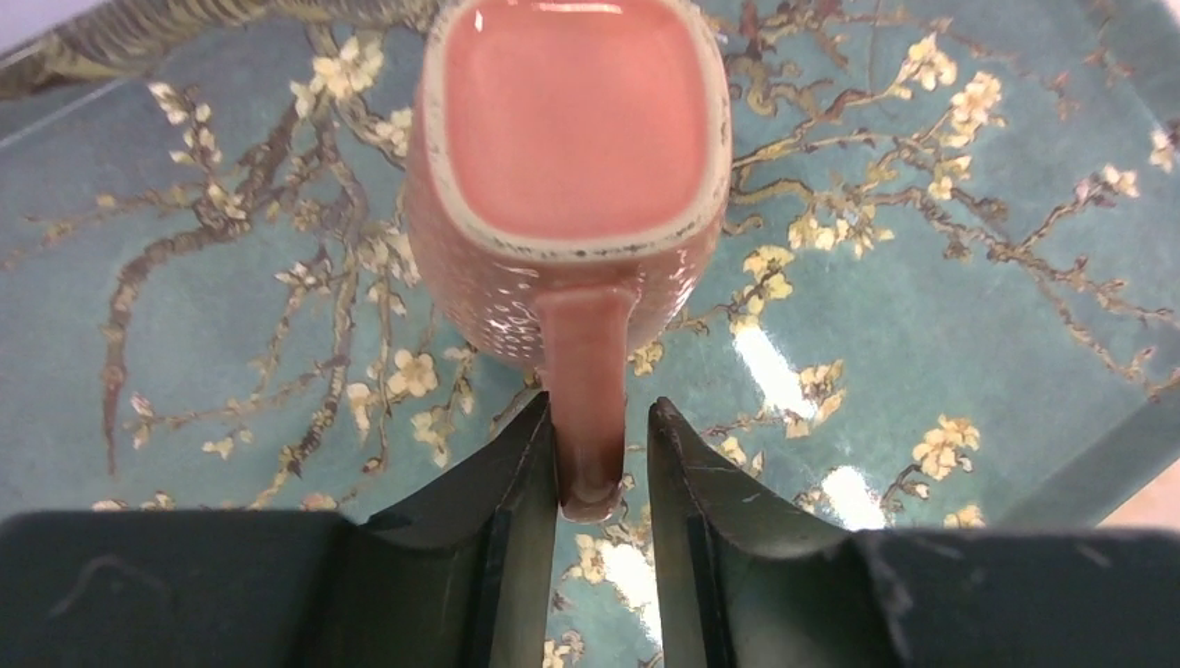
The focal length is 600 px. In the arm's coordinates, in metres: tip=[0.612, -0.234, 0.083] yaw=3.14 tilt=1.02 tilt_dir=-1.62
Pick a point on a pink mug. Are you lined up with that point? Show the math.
Pink mug: at (567, 167)
Spot straight below the gripper: (599, 412)
Error right in the picture ≈ -0.010 m
Error up in the picture ≈ 0.037 m
Picture right, in the arm's axes = (cos(yaw), sin(yaw)) = (cos(3.14), sin(3.14)) = (-1.000, 0.002)
Picture up, in the arm's axes = (-sin(yaw), cos(yaw)) = (-0.002, -1.000)
Move = error right × picture right + error up × picture up = -0.010 × (-1.000, 0.002) + 0.037 × (-0.002, -1.000) = (0.010, -0.037) m
New position = tip + move = (0.612, -0.234) + (0.010, -0.037) = (0.622, -0.271) m
Distance to move = √(0.010² + (-0.037)²) = 0.038 m
Lined up (within 0.02 m)? 0.038 ≥ 0.02, so no
